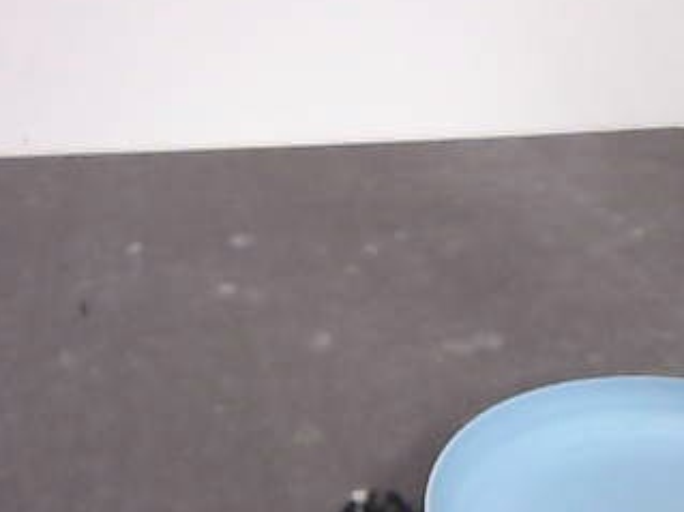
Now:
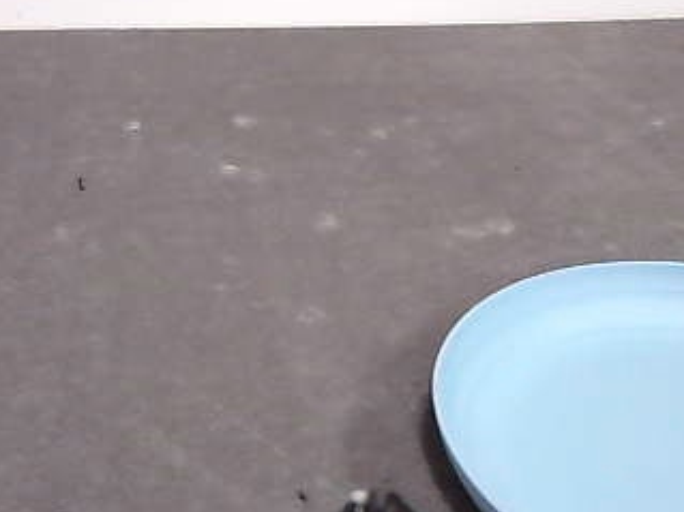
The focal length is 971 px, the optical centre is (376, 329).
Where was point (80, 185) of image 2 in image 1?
[83, 309]
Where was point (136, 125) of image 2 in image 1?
[137, 247]
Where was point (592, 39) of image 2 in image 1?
[573, 151]
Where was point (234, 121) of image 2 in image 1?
[232, 240]
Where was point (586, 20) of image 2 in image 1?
[566, 132]
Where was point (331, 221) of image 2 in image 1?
[325, 340]
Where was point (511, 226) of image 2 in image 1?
[498, 340]
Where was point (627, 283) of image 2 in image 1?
[610, 398]
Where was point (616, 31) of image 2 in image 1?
[595, 142]
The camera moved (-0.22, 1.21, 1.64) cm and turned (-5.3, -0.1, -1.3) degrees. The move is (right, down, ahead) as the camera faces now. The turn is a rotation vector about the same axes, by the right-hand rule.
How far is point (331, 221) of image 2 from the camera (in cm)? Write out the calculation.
Match in image 1: (325, 340)
Lens distortion: small
With the camera's turn undone = (325, 340) rotated by (5.3, 0.1, 1.3) degrees = (327, 249)
Parallax in y = 249 - 221 = 28 px
Pixels from centre = 249 - 329 = -80 px
Depth = (focal length * move down - pixels from centre * move ahead) / parallax = (971 * 1.21 - (-80) * 1.64) / 28 = (1174.91 - (-131.2)) / 28 = 1306.11 / 28 = 46.6 cm
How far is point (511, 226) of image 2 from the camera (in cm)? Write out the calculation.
Match in image 1: (498, 340)
Lens distortion: small
With the camera's turn undone = (498, 340) rotated by (5.3, 0.1, 1.3) degrees = (501, 253)
Parallax in y = 253 - 226 = 27 px
Pixels from centre = 253 - 329 = -76 px
Depth = (focal length * move down - pixels from centre * move ahead) / parallax = (971 * 1.21 - (-76) * 1.64) / 27 = (1174.91 - (-124.64)) / 27 = 1299.55 / 27 = 48.1 cm
